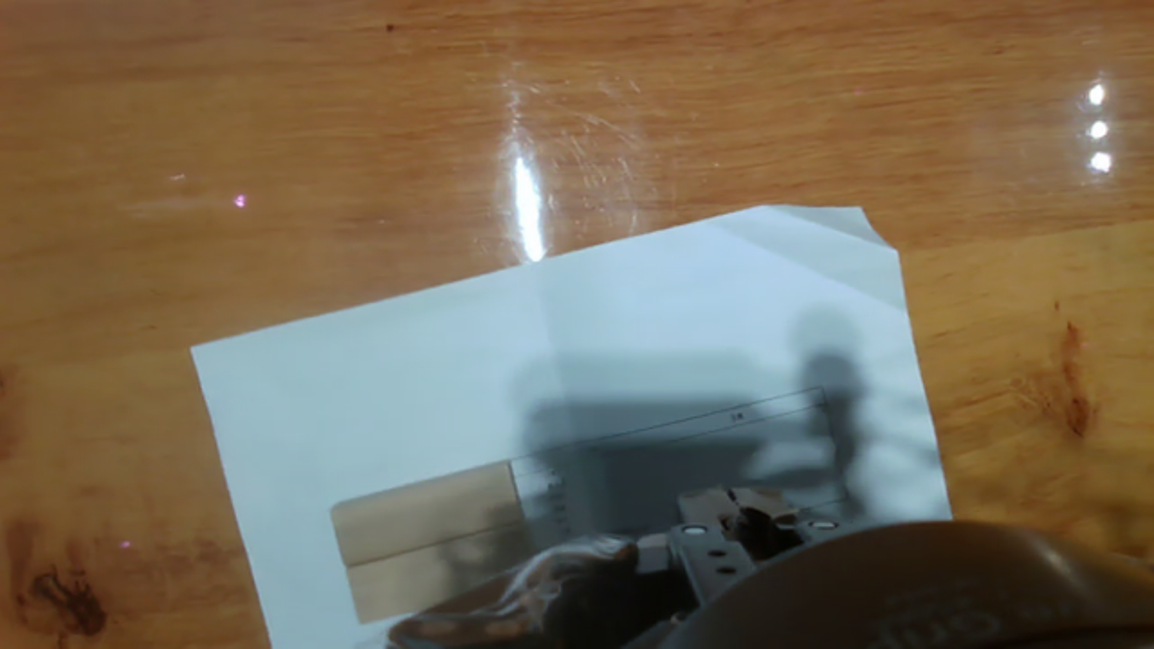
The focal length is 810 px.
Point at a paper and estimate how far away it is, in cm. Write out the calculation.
Position in the image: (695, 348)
Edges: (231, 497), (913, 349)
Size in pixels = sqrt((913 - 231)^2 + (497 - 349)^2) = 698 px
Real size ≈ 30.1 cm
Depth = focal length * real size / size in pixels = 810 * 30.1 / 698 = 34.9 cm
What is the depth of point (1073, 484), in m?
0.367
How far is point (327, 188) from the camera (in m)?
0.347
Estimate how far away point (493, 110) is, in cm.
35.0
